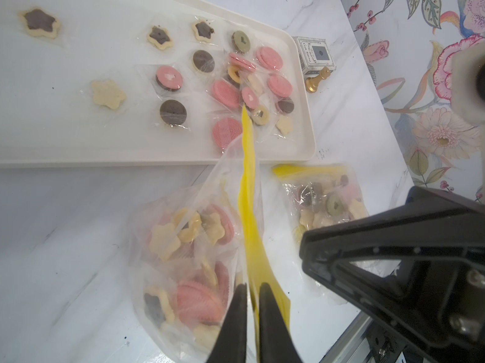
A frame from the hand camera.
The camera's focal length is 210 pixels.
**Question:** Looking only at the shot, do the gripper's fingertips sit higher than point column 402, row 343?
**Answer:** Yep.

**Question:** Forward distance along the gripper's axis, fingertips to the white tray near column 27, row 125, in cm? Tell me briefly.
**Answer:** Looks like 12.7 cm.

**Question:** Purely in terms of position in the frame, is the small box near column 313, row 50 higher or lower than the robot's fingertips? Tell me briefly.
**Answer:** In the frame, the small box near column 313, row 50 appears higher than the robot's fingertips.

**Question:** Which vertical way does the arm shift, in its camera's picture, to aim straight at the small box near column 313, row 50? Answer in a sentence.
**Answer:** Shift up, then it points at the small box.

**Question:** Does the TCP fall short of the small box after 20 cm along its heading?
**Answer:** yep

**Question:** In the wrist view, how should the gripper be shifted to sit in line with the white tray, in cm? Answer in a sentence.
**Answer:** Correction is 20.9 cm left and 4.4 cm up.

